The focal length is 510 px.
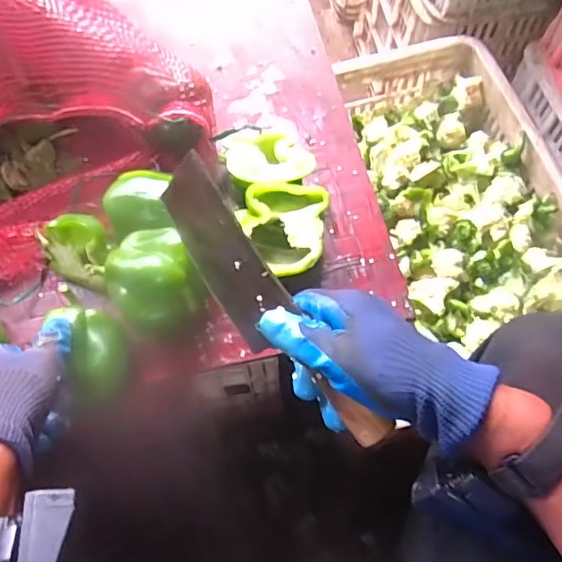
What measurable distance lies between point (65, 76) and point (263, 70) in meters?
0.242

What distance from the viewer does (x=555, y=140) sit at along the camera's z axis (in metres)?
0.718

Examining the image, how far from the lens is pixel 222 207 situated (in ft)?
1.241

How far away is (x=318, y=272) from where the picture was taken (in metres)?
0.536

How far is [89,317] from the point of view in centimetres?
46.4

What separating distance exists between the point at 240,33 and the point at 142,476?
24.36 inches

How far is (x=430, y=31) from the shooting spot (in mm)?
785

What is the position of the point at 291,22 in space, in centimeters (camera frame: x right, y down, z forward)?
(1.3, -32.5, 67.3)

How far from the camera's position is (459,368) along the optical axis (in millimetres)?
321

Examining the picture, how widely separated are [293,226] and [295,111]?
0.187m

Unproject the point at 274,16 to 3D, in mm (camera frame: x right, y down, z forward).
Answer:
(-8, -336, 680)

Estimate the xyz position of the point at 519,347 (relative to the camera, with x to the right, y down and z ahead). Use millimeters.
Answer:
(182, 51, 390)

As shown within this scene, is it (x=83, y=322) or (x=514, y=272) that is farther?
(x=514, y=272)

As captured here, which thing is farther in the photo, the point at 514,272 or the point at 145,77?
the point at 514,272

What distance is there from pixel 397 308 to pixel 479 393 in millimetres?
212

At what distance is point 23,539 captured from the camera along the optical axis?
291mm

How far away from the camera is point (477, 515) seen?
314 millimetres

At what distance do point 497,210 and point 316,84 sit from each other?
274 mm

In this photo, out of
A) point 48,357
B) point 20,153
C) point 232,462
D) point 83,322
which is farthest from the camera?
point 232,462

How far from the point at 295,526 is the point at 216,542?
11.9 centimetres

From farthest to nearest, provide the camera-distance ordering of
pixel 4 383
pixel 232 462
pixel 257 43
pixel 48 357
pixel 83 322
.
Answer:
pixel 232 462, pixel 257 43, pixel 83 322, pixel 48 357, pixel 4 383

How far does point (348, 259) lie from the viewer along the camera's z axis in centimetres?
53.7

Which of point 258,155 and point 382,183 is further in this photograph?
point 382,183
